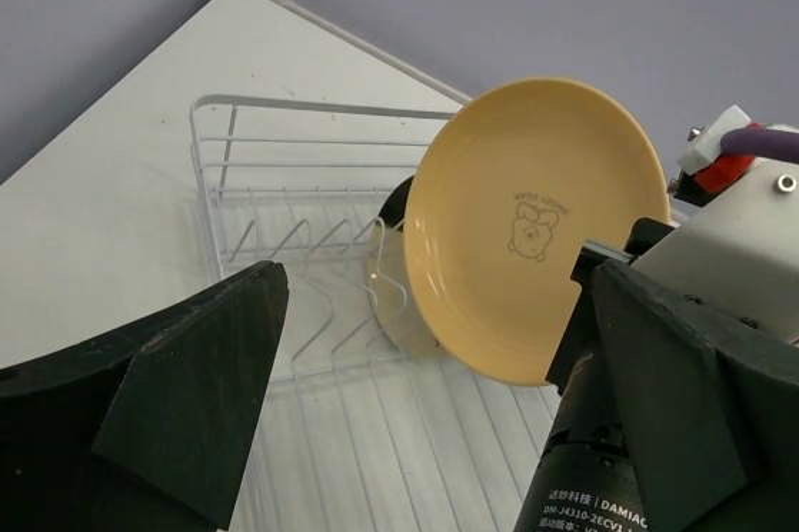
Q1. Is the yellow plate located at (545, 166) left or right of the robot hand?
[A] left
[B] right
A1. B

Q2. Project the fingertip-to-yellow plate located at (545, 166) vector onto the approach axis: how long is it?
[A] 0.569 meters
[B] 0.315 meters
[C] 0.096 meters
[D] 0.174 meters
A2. D

